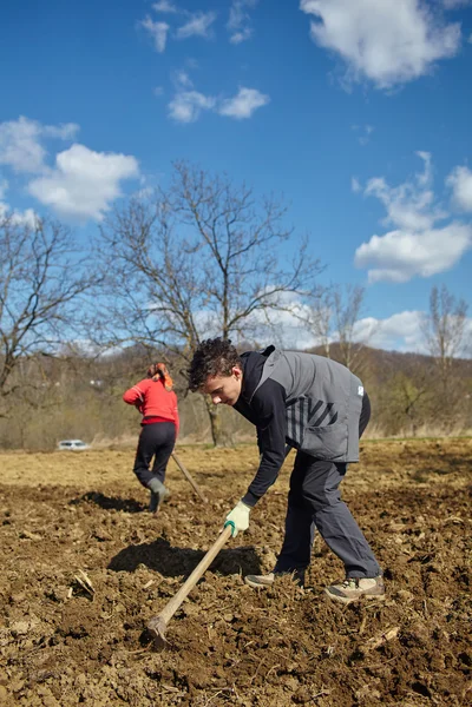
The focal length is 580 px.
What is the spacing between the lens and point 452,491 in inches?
299

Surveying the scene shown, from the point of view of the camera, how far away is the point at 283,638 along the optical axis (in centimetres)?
323

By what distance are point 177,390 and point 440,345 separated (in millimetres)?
26349

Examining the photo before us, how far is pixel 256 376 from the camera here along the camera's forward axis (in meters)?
3.53

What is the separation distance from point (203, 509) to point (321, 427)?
361cm

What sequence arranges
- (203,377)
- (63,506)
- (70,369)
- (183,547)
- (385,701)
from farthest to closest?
1. (70,369)
2. (63,506)
3. (183,547)
4. (203,377)
5. (385,701)

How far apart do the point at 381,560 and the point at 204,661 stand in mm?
1785

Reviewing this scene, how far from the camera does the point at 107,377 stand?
17359mm

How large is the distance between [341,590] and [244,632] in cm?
68

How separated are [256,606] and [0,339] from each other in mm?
17182

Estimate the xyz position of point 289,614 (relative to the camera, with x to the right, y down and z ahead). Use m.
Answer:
(0.33, 1.60, 3.57)

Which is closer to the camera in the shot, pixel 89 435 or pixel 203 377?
pixel 203 377

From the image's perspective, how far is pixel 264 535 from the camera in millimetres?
5332

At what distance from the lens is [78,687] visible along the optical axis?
116 inches

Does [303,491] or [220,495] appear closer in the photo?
[303,491]

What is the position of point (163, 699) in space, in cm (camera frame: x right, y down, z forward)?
(-36, 170, 286)

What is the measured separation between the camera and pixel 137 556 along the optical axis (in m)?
4.85

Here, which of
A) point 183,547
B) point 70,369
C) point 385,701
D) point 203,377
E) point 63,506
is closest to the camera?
point 385,701

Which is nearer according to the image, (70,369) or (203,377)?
(203,377)

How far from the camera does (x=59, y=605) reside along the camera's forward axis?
12.8 feet

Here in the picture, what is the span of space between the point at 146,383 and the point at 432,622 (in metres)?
4.35

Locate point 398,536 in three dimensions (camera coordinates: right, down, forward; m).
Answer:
(1.39, 1.57, 4.99)

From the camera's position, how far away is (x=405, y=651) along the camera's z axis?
304cm
